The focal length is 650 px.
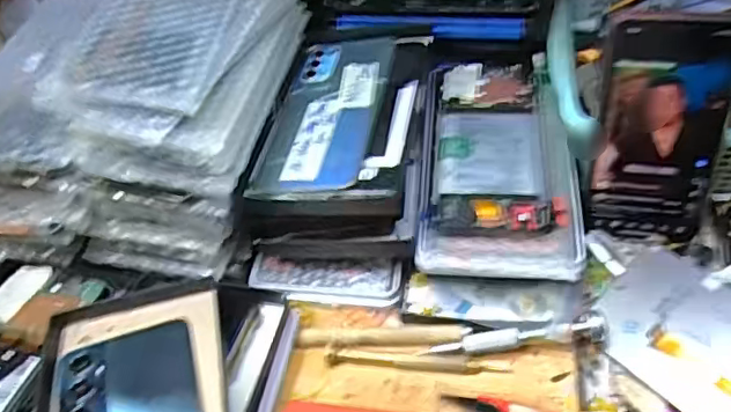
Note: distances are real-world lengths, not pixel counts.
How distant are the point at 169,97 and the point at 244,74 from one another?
0.199 feet

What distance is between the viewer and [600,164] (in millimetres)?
412

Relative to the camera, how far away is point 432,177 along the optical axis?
416mm

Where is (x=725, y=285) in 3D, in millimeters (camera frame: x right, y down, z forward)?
(204, 45, 368)

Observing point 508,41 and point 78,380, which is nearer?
point 78,380

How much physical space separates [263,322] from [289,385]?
0.136 ft

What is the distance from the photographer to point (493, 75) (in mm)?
470

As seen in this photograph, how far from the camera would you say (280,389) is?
387mm

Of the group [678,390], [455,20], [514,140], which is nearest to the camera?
[678,390]

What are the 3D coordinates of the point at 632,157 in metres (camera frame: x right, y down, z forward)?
(0.166, -0.030, 0.405)

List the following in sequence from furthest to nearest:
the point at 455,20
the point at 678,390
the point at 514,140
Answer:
the point at 455,20
the point at 514,140
the point at 678,390

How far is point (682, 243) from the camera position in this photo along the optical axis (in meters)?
0.420

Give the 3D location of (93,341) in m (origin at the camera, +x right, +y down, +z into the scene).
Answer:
(-0.156, 0.078, 0.372)

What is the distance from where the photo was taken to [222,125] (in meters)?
0.363

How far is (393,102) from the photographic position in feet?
1.398

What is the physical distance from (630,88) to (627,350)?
6.01 inches

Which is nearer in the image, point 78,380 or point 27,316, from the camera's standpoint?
point 78,380

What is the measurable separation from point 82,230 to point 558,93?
324mm

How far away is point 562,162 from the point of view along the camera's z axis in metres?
0.420

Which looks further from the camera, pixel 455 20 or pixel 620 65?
pixel 455 20

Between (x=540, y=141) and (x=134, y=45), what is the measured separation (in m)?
0.257

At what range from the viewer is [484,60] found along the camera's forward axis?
1.584 ft

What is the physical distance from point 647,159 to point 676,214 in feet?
0.148
